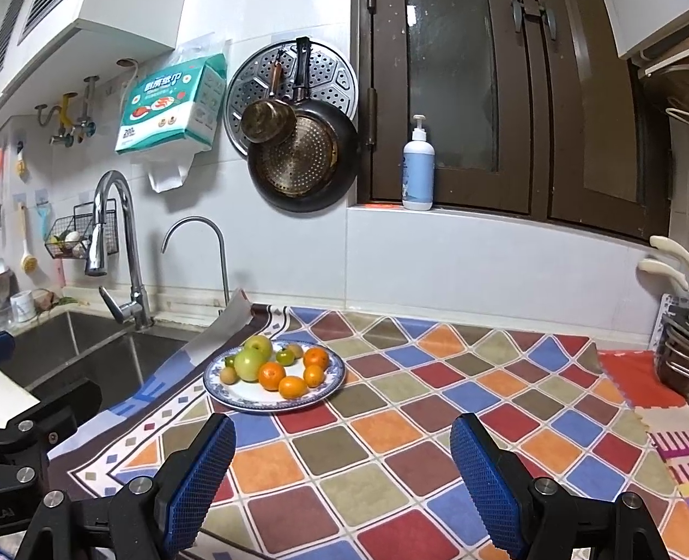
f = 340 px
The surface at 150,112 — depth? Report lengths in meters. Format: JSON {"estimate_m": 0.568}
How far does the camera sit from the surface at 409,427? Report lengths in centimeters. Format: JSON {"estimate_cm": 38.2}
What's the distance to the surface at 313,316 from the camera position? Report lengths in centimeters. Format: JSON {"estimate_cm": 67.4}
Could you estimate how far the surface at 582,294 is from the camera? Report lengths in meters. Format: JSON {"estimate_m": 0.557}
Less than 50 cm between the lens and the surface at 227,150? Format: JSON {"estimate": false}
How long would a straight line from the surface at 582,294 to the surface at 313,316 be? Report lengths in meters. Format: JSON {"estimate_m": 0.560}
